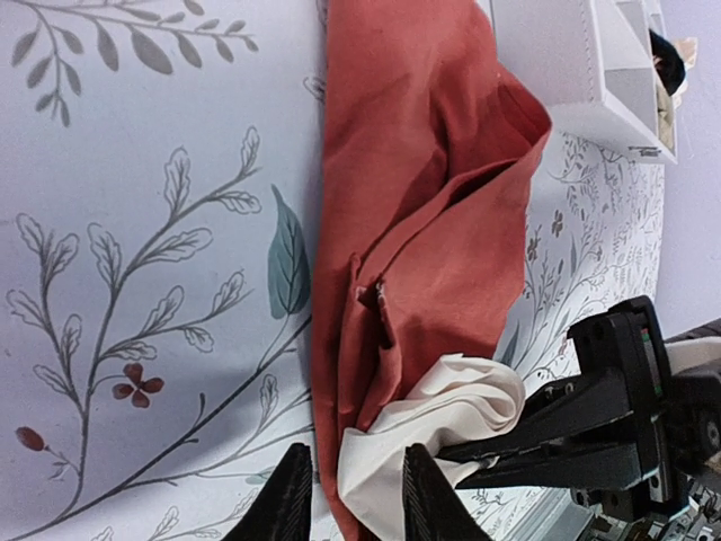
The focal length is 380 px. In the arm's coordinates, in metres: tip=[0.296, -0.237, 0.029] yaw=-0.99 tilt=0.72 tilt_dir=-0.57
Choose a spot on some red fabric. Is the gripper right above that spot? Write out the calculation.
Red fabric: at (436, 135)
Going straight down, the gripper lands at: (309, 421)
Gap right in the picture ~ 0.050 m
Gap up in the picture ~ 0.089 m
Picture right, in the arm's axes = (cos(yaw), sin(yaw)) = (cos(-0.99), sin(-0.99)) = (0.549, -0.836)
Picture up, in the arm's axes = (-sin(yaw), cos(yaw)) = (0.836, 0.549)
Move = gap right * picture right + gap up * picture up = 0.050 * (0.549, -0.836) + 0.089 * (0.836, 0.549) = (0.102, 0.007) m
New position = tip + move = (0.296, -0.237) + (0.102, 0.007) = (0.398, -0.230) m
Length of the move = sqrt(0.102**2 + 0.007**2) = 0.102 m
Lined up (within 0.02 m)? 0.102 >= 0.02, so no
